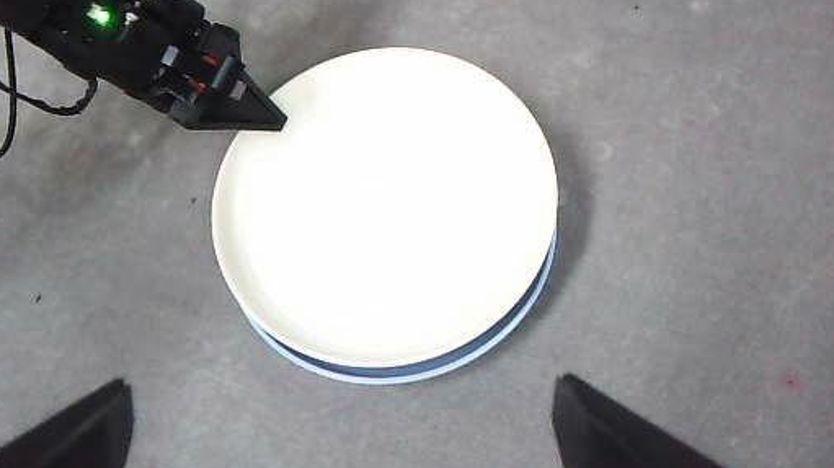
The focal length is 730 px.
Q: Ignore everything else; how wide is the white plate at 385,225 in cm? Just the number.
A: 20.5
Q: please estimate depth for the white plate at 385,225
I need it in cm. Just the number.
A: 44.4
